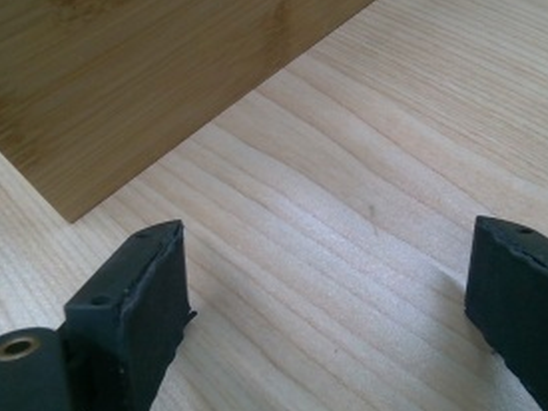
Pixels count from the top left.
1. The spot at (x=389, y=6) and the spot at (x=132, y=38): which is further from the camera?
The spot at (x=389, y=6)
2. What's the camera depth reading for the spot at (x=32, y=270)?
4.5 inches
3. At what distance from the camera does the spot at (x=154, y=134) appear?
4.9 inches
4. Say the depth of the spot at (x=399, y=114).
5.3 inches
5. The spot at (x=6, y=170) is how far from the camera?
5.3 inches
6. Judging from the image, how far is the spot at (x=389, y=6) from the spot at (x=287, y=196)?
3.7 inches
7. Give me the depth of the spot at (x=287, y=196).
4.8 inches
